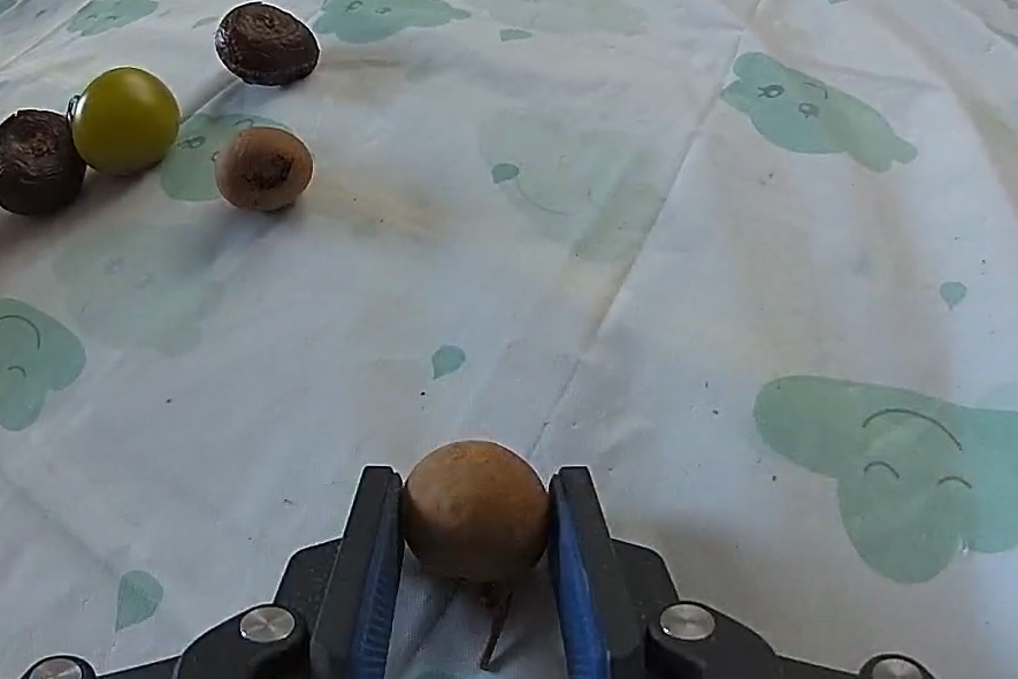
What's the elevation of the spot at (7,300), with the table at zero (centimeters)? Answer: 0.0 centimetres
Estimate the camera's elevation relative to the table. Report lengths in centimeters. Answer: 12.2 centimetres
